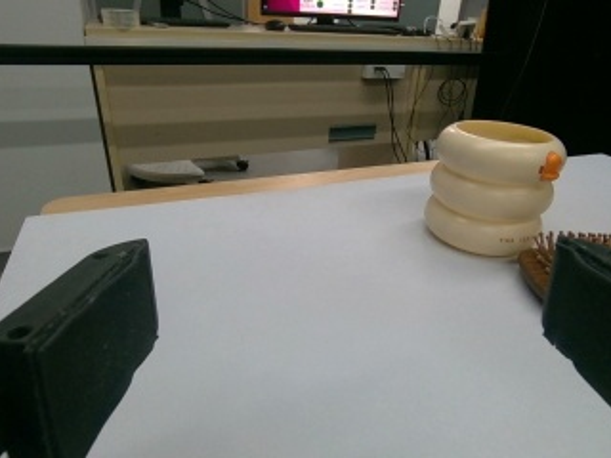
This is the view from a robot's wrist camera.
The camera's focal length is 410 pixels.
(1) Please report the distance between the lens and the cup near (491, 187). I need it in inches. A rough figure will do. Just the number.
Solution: 13
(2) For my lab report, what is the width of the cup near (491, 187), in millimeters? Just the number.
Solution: 98
